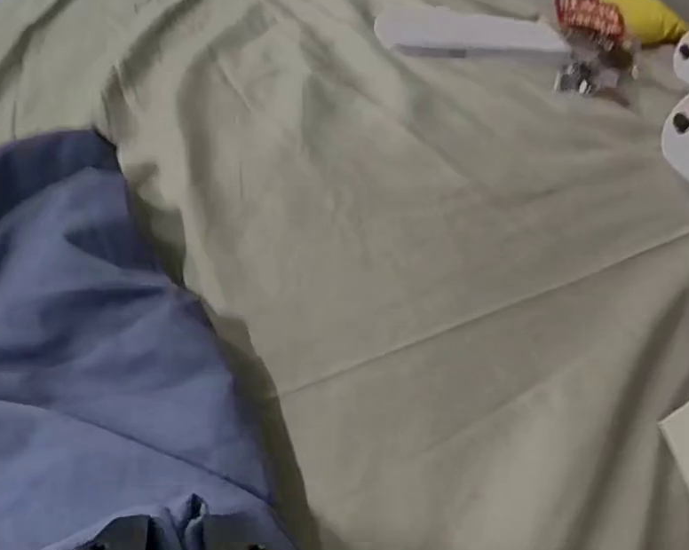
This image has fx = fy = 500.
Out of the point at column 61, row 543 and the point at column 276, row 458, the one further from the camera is the point at column 276, row 458.
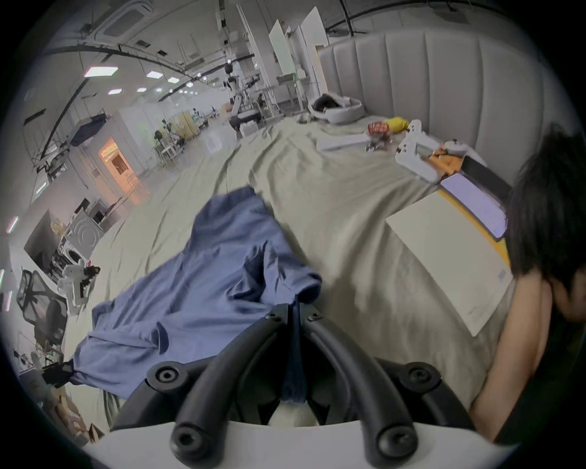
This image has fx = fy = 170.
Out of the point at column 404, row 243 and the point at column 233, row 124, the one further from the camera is the point at column 233, row 124.
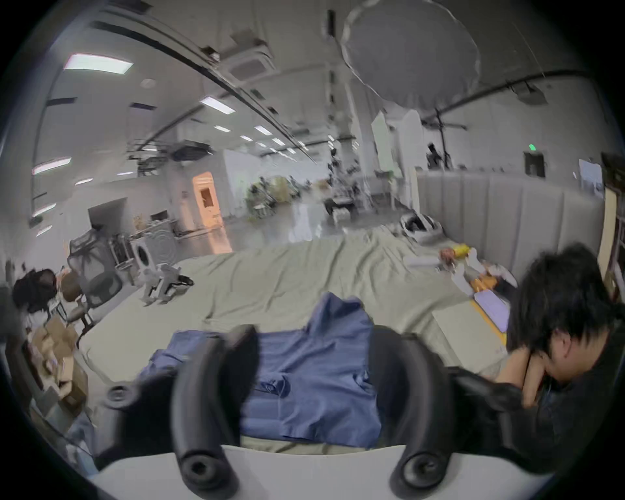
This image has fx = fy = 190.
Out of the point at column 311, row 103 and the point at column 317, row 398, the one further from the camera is the point at column 311, row 103.
